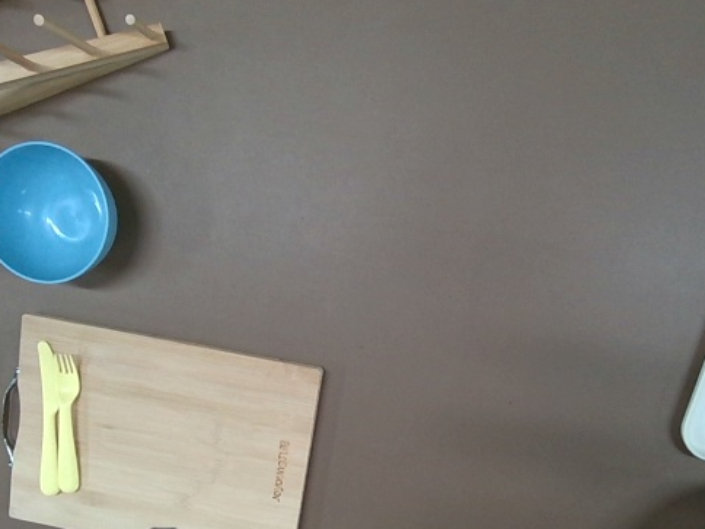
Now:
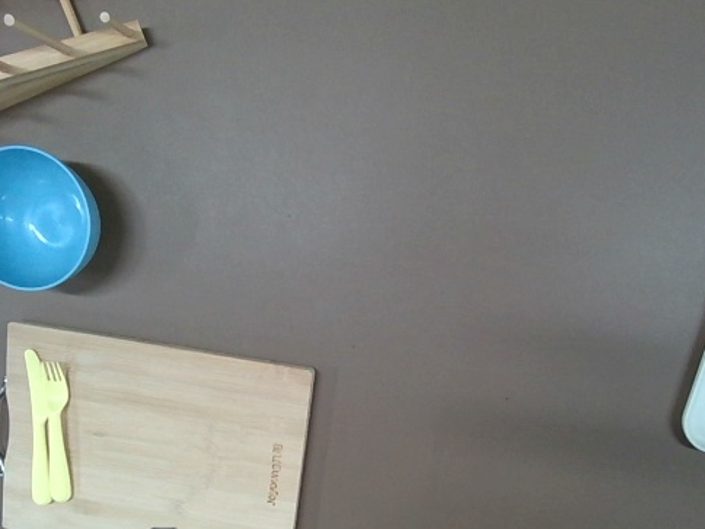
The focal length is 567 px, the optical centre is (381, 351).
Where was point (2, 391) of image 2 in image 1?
[14, 381]
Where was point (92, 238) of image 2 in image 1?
[109, 234]
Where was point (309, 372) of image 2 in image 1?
[318, 371]
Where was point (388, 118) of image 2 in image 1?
[402, 125]
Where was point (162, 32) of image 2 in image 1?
[184, 36]
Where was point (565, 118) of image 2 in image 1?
[575, 130]
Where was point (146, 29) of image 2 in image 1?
[168, 32]
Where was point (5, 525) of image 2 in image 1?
[12, 514]
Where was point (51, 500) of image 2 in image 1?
[59, 491]
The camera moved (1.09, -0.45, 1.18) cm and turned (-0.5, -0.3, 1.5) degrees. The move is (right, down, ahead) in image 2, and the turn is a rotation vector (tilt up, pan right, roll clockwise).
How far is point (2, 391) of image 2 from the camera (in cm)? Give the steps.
Same point in image 1: (14, 381)
Lens distortion: small
Corrected for the turn = (14, 381) rotated by (0.5, 0.3, -1.5) degrees = (19, 385)
Shift in x = 19 − 2 = 17 px
Pixels from centre = 19 − 381 = -362 px
Depth = (focal length × move right − pixels from centre × move ahead) ÷ shift = (567 × 1.09 − (-362) × 1.18) ÷ 17 = (618.03 − (-427.16)) ÷ 17 = 1045.19 ÷ 17 = 61.5 cm
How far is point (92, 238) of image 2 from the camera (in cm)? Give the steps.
Same point in image 1: (109, 234)
Lens distortion: small
Corrected for the turn = (109, 234) rotated by (0.5, 0.3, -1.5) degrees = (109, 236)
Shift in x = 109 − 92 = 17 px
Pixels from centre = 109 − 381 = -272 px
Depth = (focal length × move right − pixels from centre × move ahead) ÷ shift = (567 × 1.09 − (-272) × 1.18) ÷ 17 = (618.03 − (-320.96)) ÷ 17 = 938.99 ÷ 17 = 55.2 cm
